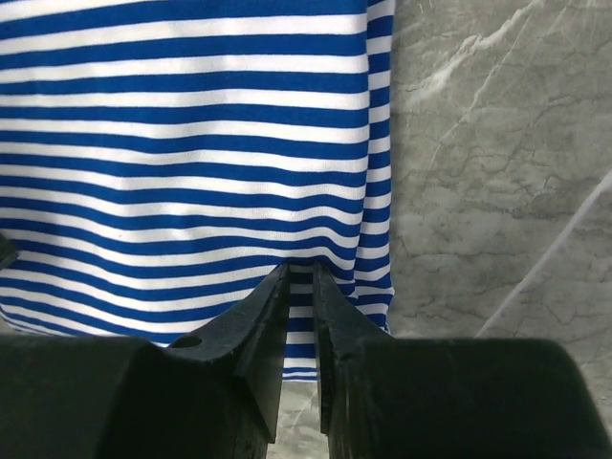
Input: I'd like the distance from the camera to the point at (448, 251). (Unit: centimetres)
Output: about 13.5 cm
Input: what depth is the striped cloth at (192, 134) at
(Unit: centimetres)
Output: about 13.3 cm
Input: Which of the two, the point at (497, 111) or the point at (150, 330), is further from the camera?
Output: the point at (150, 330)
Input: Work out how far the point at (119, 57) is from the camera's viewpoint. (Unit: centimetres)
Output: about 13.0 cm
